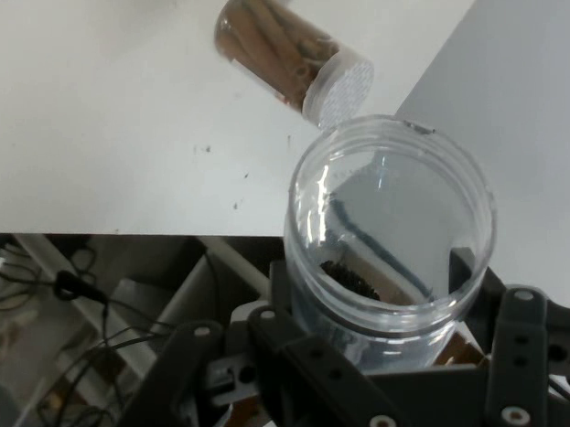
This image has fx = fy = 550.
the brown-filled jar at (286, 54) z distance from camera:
42.3 cm
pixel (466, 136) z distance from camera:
112.5 cm
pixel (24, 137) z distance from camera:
38.0 cm
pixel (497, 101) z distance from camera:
109.1 cm
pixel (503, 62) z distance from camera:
107.8 cm
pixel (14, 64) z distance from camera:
34.1 cm
